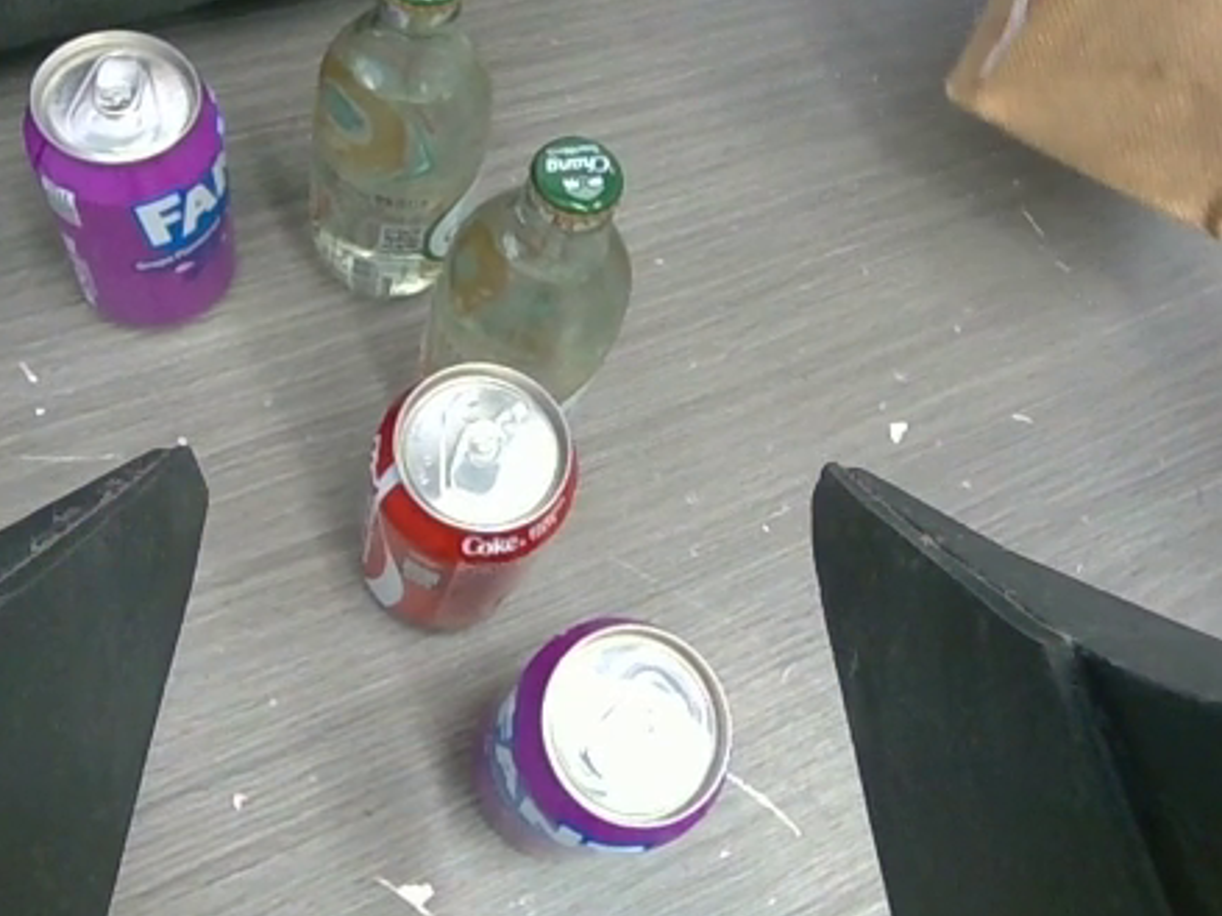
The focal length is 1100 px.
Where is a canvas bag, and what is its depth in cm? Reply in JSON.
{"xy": [1198, 18], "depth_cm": 41.1}
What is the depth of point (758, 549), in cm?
45.2
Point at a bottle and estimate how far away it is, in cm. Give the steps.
Location: (399, 123)
Edge pixels: (313, 116), (488, 122)
Apparent span = sqrt((488 - 313)^2 + (122 - 116)^2) = 175 px
Real span ≈ 6.1 cm
Distance from the camera = focal length * real span / apparent span = 1100 * 6.1 / 175 = 38.3 cm
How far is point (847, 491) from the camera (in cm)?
13.4
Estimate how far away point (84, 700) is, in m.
0.110
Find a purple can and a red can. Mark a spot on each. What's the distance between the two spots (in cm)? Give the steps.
Purple can: at (121, 115), depth ≈ 35.6 cm
Red can: at (474, 455), depth ≈ 32.4 cm
Gap across the image ≈ 15.9 cm
Depth gap = 35.6 - 32.4 = 3.2 cm
Total distance = sqrt(gap across the image^2 + depth gap^2) = sqrt(15.9^2 + 3.2^2) = 16.2 cm
